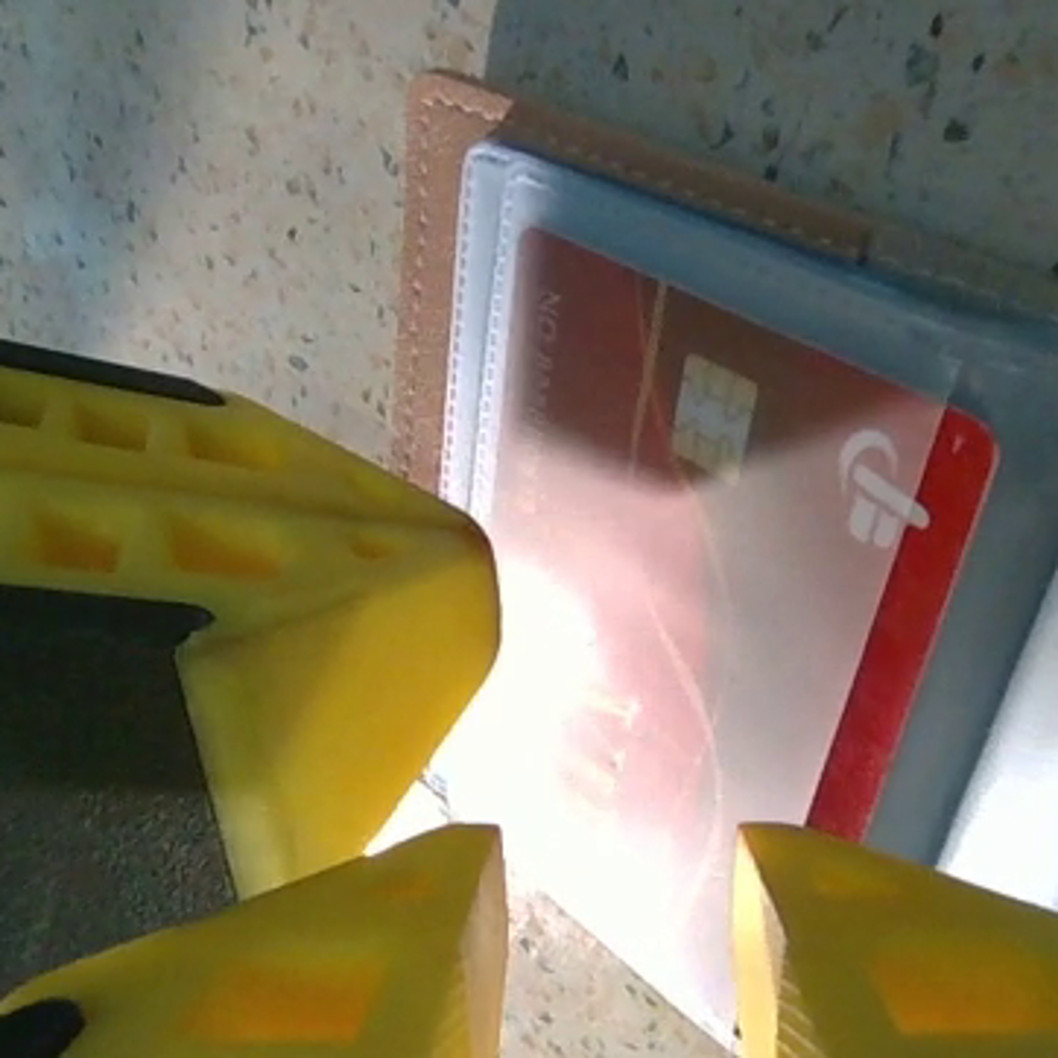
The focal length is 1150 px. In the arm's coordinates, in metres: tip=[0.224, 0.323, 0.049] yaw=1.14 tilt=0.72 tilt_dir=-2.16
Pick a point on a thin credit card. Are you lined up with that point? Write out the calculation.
Thin credit card: at (729, 515)
Where the gripper would land, going straight down: (804, 727)
Offset right in the image ~ -0.011 m
Offset up in the image ~ 0.020 m
Image right, in the arm's axes = (cos(yaw), sin(yaw)) = (cos(1.14), sin(1.14)) = (0.418, 0.909)
Image up, in the arm's axes = (-sin(yaw), cos(yaw)) = (-0.909, 0.418)
Move = offset right * image right + offset up * image up = -0.011 * (0.418, 0.909) + 0.020 * (-0.909, 0.418) = (-0.023, -0.002) m
Goal = tip + move = (0.224, 0.323) + (-0.023, -0.002) = (0.201, 0.321) m
Length of the move = sqrt((-0.023)**2 + (-0.002)**2) = 0.023 m
Lined up (within 0.02 m)? 0.023 >= 0.02, so no
